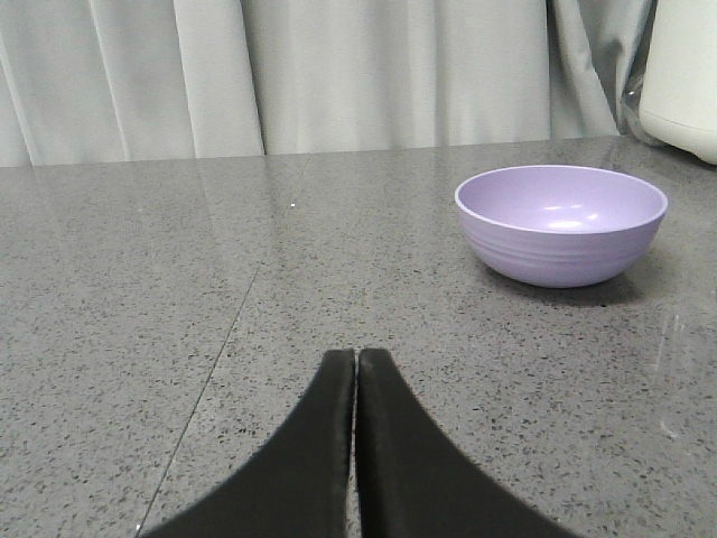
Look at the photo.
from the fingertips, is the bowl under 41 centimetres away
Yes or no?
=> Yes.
